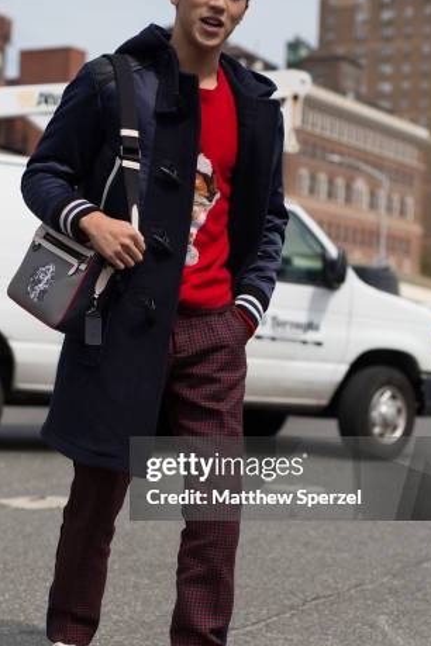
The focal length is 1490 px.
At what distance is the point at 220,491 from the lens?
380cm

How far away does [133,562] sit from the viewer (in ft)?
21.1

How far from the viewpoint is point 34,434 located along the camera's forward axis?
42.2ft

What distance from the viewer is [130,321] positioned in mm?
3746

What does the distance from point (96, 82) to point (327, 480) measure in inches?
49.7

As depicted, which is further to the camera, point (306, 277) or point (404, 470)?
point (306, 277)

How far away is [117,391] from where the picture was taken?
3.77 meters

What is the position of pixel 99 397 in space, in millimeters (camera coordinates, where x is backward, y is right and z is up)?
(-3780, -295, -189)

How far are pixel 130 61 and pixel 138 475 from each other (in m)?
1.06

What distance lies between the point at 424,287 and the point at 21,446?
66408 millimetres

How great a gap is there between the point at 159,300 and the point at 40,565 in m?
2.77

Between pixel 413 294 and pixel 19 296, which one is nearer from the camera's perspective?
pixel 19 296

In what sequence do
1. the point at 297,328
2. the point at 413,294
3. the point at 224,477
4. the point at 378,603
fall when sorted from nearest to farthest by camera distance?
the point at 224,477
the point at 378,603
the point at 297,328
the point at 413,294

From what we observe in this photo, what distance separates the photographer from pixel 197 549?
377cm

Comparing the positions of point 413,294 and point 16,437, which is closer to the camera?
point 16,437

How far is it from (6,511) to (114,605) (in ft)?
8.25

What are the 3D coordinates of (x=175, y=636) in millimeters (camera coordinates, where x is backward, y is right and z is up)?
(-3811, -103, -803)

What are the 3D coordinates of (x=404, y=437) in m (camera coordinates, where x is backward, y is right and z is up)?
(-11.25, 1.43, -0.86)

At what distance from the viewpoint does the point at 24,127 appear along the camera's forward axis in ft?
259

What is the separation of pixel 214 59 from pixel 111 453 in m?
1.06

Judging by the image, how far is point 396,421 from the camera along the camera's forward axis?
11.6 meters

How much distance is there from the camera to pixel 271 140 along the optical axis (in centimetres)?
394

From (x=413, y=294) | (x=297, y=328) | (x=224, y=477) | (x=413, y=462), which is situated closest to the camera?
(x=224, y=477)
